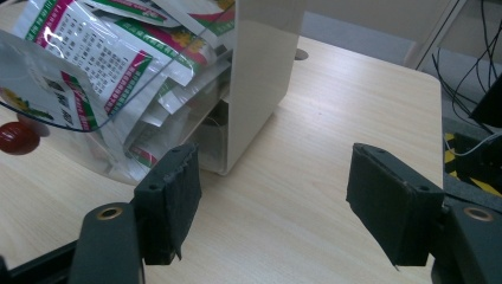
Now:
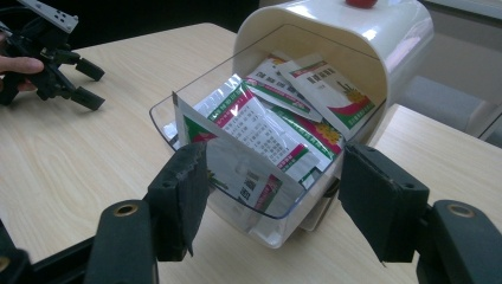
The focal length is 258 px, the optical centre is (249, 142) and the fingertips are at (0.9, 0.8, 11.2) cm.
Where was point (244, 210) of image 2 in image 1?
[77, 138]
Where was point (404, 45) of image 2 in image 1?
out of view
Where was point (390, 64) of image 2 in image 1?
out of view
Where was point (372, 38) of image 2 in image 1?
out of view
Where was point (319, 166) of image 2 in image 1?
[175, 77]
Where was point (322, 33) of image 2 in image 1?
out of view
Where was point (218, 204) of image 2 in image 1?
[58, 143]
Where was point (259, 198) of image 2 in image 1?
[79, 116]
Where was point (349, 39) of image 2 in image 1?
out of view
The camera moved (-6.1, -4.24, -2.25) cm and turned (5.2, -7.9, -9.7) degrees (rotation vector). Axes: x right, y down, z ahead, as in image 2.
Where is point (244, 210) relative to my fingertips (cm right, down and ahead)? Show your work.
Same point in image 1: (77, 138)
Lens distortion: small
With the camera's turn undone = (77, 138) rotated by (-5.2, 7.9, 9.7) degrees = (125, 137)
Parallax in x = 125 - 244 = -119 px
Pixels from centre = 125 - 249 = -124 px
Depth = (focal length × move right - pixels from centre × move ahead) / parallax = (258 × (-6.1) - (-124) × (-2.25)) / (-119) = (-1573.8 - 279) / (-119) = -1852.8 / (-119) = 15.6 cm
Right of the camera = (x - centre x) × depth / focal length = (244 - 249) × 15.6 / 258 = -0.3 cm
Down from the camera = (y - centre y) × depth / focal length = (210 - 142) × 15.6 / 258 = 4.1 cm
Offset = (right, down, depth) - fingertips = (-0.3, 4.1, 15.6) - (0.9, 0.8, 11.2) = (-1.2, 3.3, 4.4) cm
Between the fingers? no
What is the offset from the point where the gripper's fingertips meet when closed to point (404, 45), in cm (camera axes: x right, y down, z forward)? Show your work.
Same point in image 1: out of view, so can't triangulate
Depth by eye ≈ 17.8 cm
Right of the camera ≈ 10.8 cm
Down from the camera ≈ -6.8 cm
Offset = (right, down, depth) - fingertips = (10.8, -6.8, 17.8) - (0.9, 0.8, 11.2) = (9.9, -7.6, 6.6) cm
Between the fingers? no
